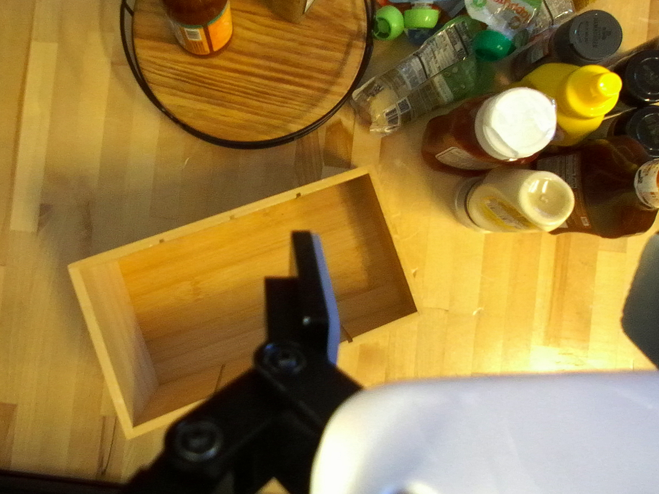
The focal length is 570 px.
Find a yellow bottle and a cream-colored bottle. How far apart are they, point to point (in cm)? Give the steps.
Yellow bottle: at (583, 87), depth ≈ 43.1 cm
Cream-colored bottle: at (514, 201), depth ≈ 43.9 cm
Difference in the image plane ≈ 9.9 cm
Depth difference = 43.9 - 43.1 = 0.8 cm
Total distance = sqrt(difference in the image plane^2 + depth difference^2) = sqrt(9.9^2 + 0.8^2) = 9.9 cm
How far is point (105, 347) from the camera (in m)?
0.447
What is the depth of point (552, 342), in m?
0.565
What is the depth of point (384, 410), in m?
0.077
